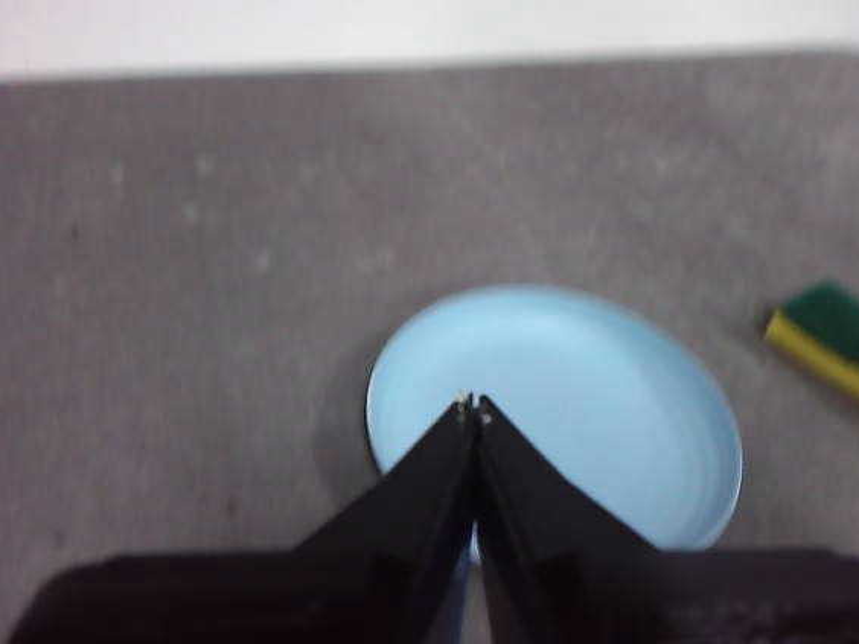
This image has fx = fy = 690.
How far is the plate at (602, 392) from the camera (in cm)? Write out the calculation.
Real size ≈ 20.6 cm
Edge pixels: (381, 354), (740, 452)
Size in pixels = √((740 − 381)² + (452 − 354)²) = 372 px
Distance = focal length × real size ÷ size in pixels = 690 × 20.6 ÷ 372 = 38.2 cm
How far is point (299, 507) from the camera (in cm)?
34.1
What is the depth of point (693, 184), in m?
0.654
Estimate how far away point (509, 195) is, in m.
0.598
